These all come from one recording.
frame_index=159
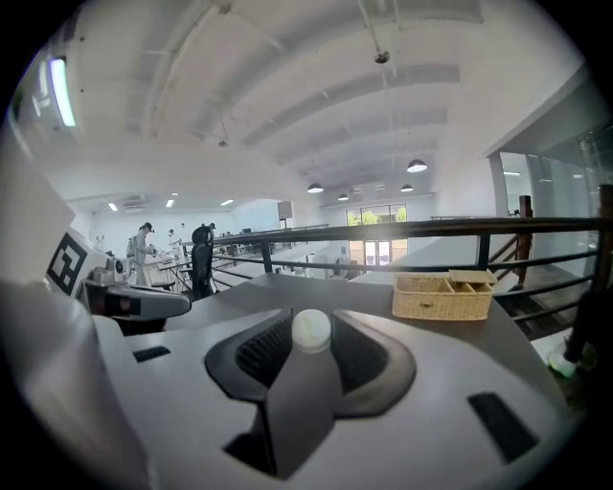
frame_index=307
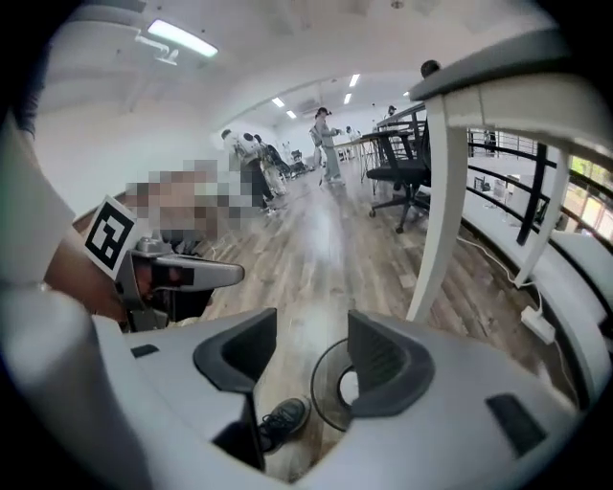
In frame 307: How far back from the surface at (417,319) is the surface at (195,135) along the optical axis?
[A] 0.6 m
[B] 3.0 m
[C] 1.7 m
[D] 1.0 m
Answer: C
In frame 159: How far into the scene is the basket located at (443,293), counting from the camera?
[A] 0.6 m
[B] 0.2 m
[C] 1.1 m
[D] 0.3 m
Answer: D
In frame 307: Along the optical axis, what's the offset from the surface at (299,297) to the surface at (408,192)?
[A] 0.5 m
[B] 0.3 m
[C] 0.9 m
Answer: B
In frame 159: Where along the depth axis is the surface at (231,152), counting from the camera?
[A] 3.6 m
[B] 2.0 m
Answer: A
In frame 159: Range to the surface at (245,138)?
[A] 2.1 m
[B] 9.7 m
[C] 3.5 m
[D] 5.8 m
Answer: C
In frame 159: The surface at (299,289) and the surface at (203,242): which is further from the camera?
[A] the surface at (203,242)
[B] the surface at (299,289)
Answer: A
